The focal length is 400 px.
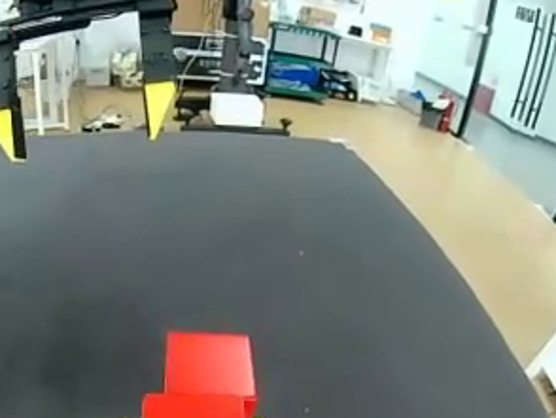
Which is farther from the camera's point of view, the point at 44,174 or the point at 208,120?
the point at 208,120

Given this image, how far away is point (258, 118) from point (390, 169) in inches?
41.57

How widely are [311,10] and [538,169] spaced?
287.3 cm

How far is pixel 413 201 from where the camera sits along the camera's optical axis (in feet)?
8.151

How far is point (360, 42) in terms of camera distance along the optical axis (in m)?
4.479

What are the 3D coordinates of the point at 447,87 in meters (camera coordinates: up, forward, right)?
(1.542, 4.475, 2.103)

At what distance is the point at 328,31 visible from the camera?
397.1 cm

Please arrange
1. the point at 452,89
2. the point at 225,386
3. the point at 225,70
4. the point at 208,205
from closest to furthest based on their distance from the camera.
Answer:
the point at 225,386, the point at 208,205, the point at 225,70, the point at 452,89

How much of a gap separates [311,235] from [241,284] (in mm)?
118

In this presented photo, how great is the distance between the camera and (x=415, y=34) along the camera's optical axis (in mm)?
4546

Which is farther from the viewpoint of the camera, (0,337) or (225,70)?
(225,70)

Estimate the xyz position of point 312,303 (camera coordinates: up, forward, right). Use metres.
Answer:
(-0.080, 0.338, 0.031)

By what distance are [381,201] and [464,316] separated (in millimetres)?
213

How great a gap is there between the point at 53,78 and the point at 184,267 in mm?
2854

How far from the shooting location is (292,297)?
0.338 meters

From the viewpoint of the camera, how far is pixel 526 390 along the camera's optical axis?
0.294m

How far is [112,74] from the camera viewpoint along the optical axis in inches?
138.98

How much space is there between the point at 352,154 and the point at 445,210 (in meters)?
2.061

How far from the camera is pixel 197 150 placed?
22.35 inches

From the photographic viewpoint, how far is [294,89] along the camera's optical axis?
13.104 ft

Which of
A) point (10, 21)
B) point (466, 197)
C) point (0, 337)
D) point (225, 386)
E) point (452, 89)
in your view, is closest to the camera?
point (225, 386)

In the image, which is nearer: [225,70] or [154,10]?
[154,10]

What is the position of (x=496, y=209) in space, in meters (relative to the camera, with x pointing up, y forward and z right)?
(0.073, 2.767, 1.691)
